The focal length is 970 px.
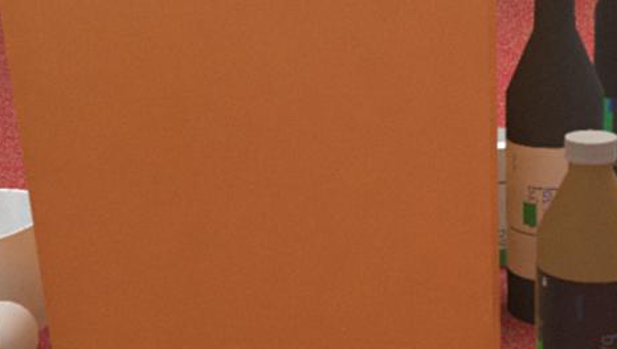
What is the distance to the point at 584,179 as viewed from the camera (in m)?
0.58

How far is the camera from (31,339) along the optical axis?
0.76m

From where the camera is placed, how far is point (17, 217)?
36.66 inches

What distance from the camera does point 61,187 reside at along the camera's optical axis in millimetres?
633

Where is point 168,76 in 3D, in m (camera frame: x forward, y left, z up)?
(0.601, 0.087, 0.061)

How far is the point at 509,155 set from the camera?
77.3 centimetres

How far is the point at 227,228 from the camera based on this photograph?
626mm

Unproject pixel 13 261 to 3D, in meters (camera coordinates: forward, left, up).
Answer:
(0.808, 0.246, -0.072)

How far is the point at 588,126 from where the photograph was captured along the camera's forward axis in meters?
0.74

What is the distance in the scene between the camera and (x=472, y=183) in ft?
1.96

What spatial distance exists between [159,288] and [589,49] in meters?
1.51

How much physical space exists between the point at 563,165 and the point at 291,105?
0.838 ft

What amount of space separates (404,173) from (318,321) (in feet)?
0.38
